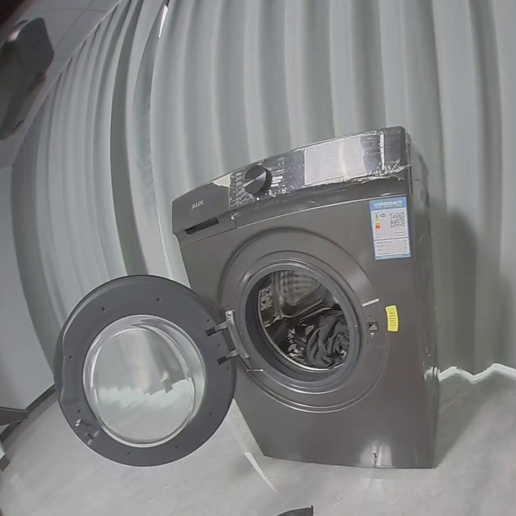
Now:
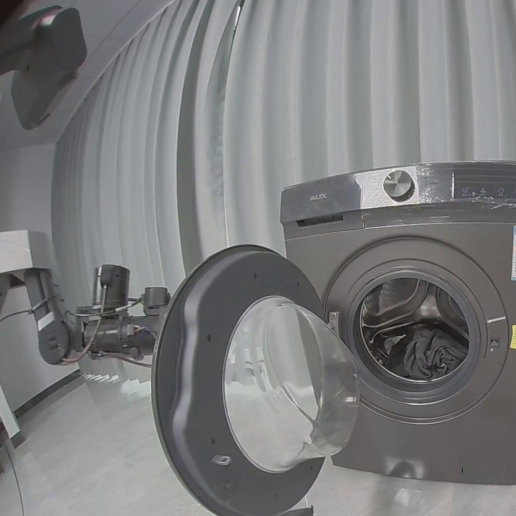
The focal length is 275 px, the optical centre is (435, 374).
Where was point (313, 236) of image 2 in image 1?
[200, 241]
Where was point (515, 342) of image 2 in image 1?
[393, 324]
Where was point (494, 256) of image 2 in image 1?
[355, 236]
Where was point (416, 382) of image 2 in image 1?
[318, 371]
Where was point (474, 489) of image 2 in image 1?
[392, 474]
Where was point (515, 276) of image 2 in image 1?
[379, 255]
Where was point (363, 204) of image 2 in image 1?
[230, 205]
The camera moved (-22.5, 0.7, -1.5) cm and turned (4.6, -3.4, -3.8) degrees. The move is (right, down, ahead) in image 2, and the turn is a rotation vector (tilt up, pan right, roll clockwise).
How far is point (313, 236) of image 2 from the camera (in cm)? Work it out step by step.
Match in image 1: (200, 241)
Lens distortion: too large to triangulate
Depth ≈ 55.0 cm
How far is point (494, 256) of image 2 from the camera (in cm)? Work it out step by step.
Match in image 1: (355, 236)
Lens distortion: too large to triangulate
Depth ≈ 52.0 cm
